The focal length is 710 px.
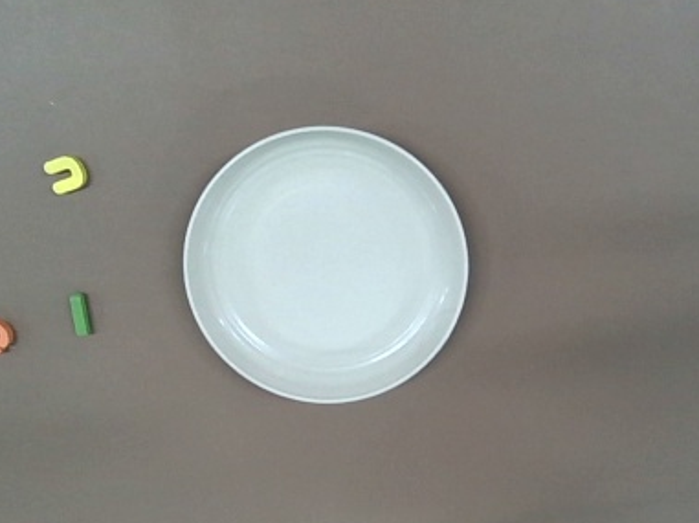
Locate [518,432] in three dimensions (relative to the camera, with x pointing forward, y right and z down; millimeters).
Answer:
(550, 134, 136)

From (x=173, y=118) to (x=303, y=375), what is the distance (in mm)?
204

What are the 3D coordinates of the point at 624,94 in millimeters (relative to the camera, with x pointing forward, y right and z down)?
(491, 188, -113)

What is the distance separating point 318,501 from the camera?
0.57m

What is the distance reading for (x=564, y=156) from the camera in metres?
0.50

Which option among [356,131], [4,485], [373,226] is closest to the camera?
[356,131]

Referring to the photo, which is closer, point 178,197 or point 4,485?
point 178,197

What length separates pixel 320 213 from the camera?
0.51 meters

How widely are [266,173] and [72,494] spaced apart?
31.1cm

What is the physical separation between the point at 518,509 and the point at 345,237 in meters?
0.27

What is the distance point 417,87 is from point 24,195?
0.937 ft

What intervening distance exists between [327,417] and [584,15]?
1.115 feet

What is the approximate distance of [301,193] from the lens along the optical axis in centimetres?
50.6

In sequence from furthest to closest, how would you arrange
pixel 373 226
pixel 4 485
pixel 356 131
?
pixel 4 485, pixel 373 226, pixel 356 131

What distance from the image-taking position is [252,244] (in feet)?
1.69

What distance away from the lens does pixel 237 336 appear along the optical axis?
0.52 meters

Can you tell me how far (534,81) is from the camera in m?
0.49

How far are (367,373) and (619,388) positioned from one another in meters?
0.20

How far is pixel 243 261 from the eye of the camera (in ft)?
1.70

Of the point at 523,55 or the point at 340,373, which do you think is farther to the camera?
the point at 340,373

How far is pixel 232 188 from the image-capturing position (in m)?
0.50

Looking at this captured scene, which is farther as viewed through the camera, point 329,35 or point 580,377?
point 580,377

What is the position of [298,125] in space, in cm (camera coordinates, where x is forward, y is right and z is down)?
(50.1, -3.5, -9.2)
